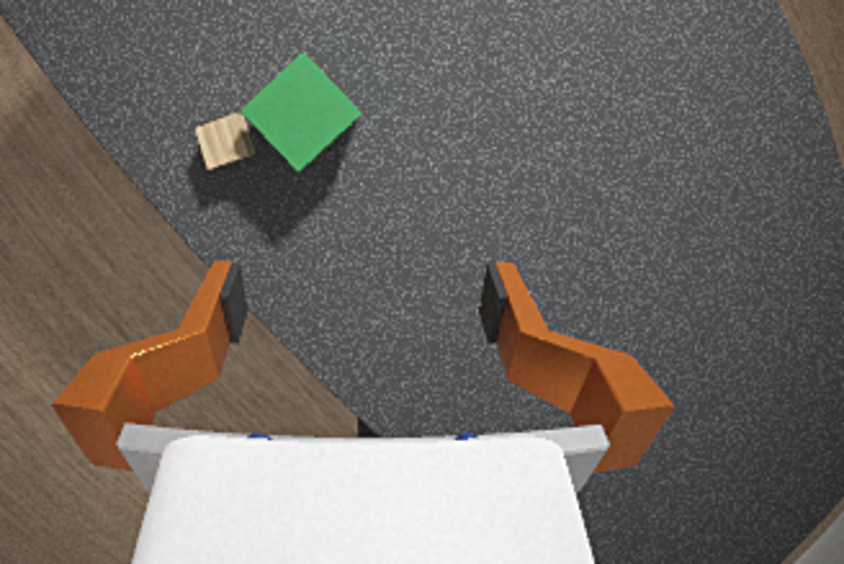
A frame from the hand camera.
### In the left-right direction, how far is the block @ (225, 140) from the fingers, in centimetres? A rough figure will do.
It comes to 11 centimetres left.

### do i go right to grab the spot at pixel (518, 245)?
yes

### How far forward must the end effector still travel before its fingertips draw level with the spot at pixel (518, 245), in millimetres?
The spot at pixel (518, 245) is 270 millimetres ahead.

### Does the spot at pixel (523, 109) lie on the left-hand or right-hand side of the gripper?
Looks like right.

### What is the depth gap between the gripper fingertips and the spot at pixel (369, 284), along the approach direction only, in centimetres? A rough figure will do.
About 25 centimetres along the axis.

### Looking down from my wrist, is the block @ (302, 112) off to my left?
yes

